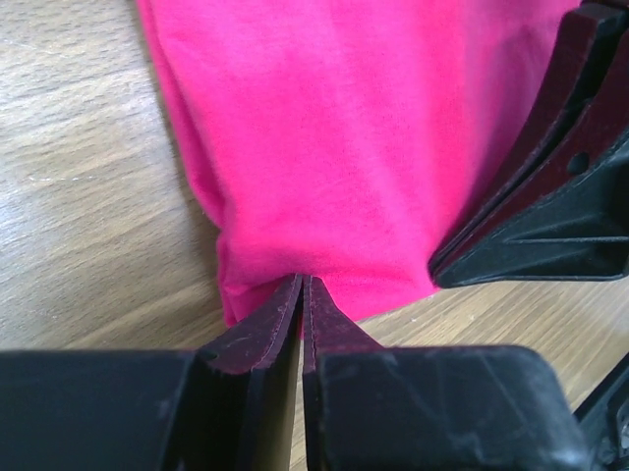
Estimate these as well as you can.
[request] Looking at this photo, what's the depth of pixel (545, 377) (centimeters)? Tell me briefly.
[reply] The camera sees pixel (545, 377) at a depth of 3.4 centimeters.
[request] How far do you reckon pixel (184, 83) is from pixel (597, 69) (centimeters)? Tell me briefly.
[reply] Between pixel (184, 83) and pixel (597, 69), the distance is 14.4 centimeters.
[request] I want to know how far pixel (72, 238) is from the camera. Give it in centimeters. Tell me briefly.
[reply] From where the picture was taken, pixel (72, 238) is about 11.3 centimeters away.
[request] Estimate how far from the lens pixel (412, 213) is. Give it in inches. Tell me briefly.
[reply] The estimated depth of pixel (412, 213) from the camera is 6.9 inches.
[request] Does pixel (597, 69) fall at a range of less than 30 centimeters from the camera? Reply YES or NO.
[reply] YES.
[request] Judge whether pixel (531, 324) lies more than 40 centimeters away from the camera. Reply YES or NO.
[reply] NO.
